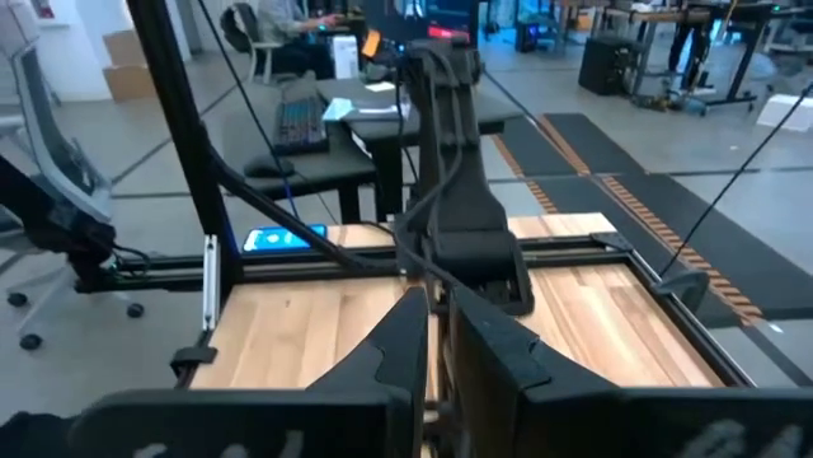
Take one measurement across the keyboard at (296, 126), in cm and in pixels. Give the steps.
True size ≈ 13.4 cm
Opposite edges: (275, 130), (323, 123)
Apparent size = sqrt((323 - 275)^2 + (130 - 123)^2) = 49 px
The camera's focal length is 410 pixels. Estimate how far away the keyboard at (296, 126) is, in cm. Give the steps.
Depth = focal length * true size / apparent size = 410 * 13.4 / 49 = 112.1 cm
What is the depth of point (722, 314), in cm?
178.5
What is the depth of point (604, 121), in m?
3.935
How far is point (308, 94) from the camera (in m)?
1.433
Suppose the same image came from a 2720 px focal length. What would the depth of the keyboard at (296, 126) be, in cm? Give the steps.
Depth = focal length * true size / apparent size = 2720 * 13.4 / 49 = 743.8 cm
